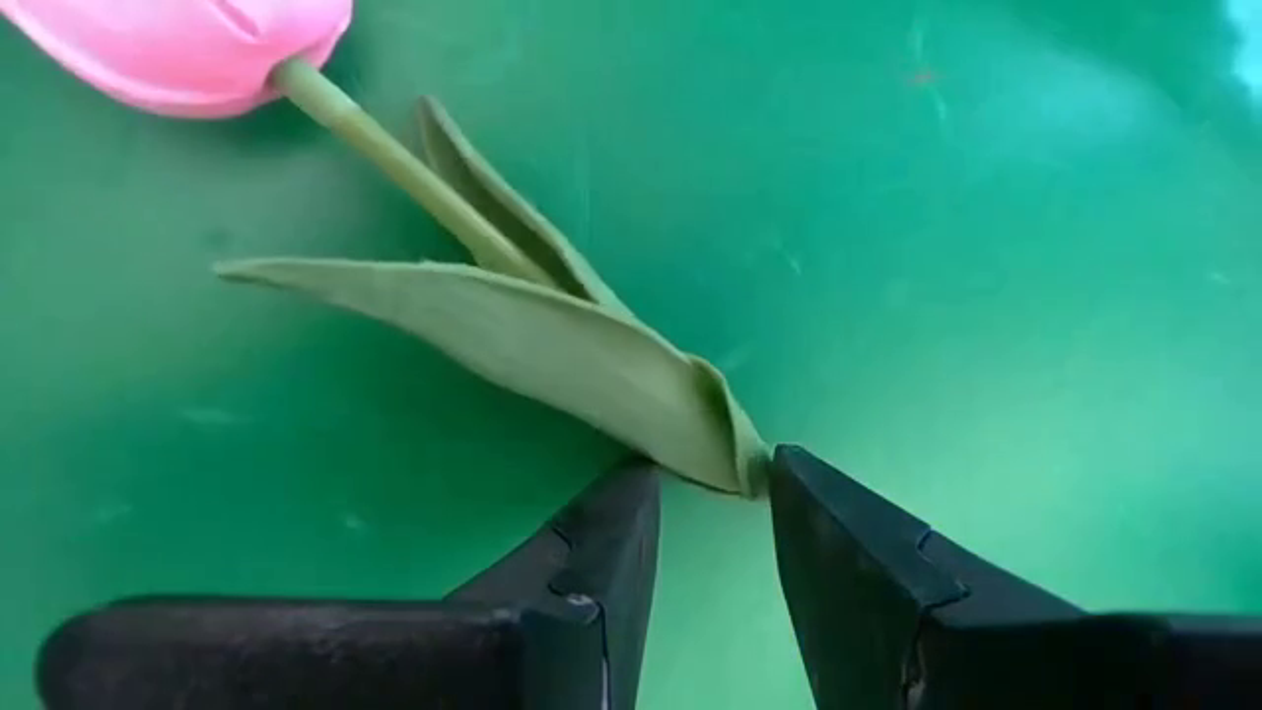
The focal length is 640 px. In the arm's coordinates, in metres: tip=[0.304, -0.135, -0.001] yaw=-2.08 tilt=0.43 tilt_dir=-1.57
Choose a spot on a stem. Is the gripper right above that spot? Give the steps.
Stem: pixel (296, 79)
Spot straight below the gripper: (695, 472)
Error right in the picture: about -0.057 m
Error up in the picture: about 0.059 m
Picture right, in the arm's axes = (cos(yaw), sin(yaw)) = (cos(-2.08), sin(-2.08)) = (-0.487, -0.873)
Picture up, in the arm's axes = (-sin(yaw), cos(yaw)) = (0.873, -0.487)
Move = error right * picture right + error up * picture up = -0.057 * (-0.487, -0.873) + 0.059 * (0.873, -0.487) = (0.079, 0.021) m
New position = tip + move = (0.304, -0.135) + (0.079, 0.021) = (0.383, -0.114) m
Distance to move = sqrt(0.079^2 + 0.021^2) = 0.082 m
Lined up (within 0.02 m)? 0.082 >= 0.02, so no
